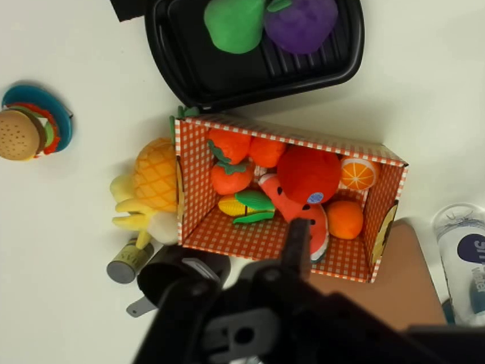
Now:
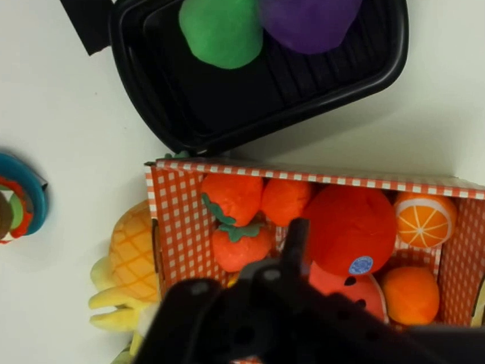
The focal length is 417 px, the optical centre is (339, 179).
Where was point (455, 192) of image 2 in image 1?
[379, 159]
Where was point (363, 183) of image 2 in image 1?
[323, 148]
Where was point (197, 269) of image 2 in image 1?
[199, 191]
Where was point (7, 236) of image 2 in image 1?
[41, 153]
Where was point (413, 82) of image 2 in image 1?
[362, 76]
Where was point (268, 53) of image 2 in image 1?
[264, 44]
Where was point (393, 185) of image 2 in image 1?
[342, 151]
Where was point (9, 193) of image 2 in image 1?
[45, 120]
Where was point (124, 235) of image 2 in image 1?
[148, 163]
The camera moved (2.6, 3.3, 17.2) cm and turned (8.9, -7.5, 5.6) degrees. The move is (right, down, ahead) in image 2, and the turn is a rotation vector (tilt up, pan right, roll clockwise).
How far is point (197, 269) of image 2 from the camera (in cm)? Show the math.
In image 1: (199, 191)
Lens distortion: small
Corrected for the turn = (199, 191) rotated by (-8.9, 7.5, -5.6) degrees = (260, 266)
Shift in x = 260 - 197 = 63 px
Pixels from centre = 260 - 339 = -79 px
Depth = (focal length * move right - pixels from centre * move ahead) / shift = (417 * 2.6 - (-79) * 17.2) / 63 = (1084.2 - (-1358.8)) / 63 = 2443 / 63 = 38.8 cm
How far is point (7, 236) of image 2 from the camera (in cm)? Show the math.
In image 1: (41, 153)
Lens distortion: small
Corrected for the turn = (41, 153) rotated by (-8.9, 7.5, -5.6) degrees = (117, 242)
Shift in x = 117 - 7 = 110 px
Pixels from centre = 117 - 339 = -222 px
Depth = (focal length * move right - pixels from centre * move ahead) / shift = (417 * 2.6 - (-222) * 17.2) / 110 = (1084.2 - (-3818.4)) / 110 = 4902.6 / 110 = 44.6 cm
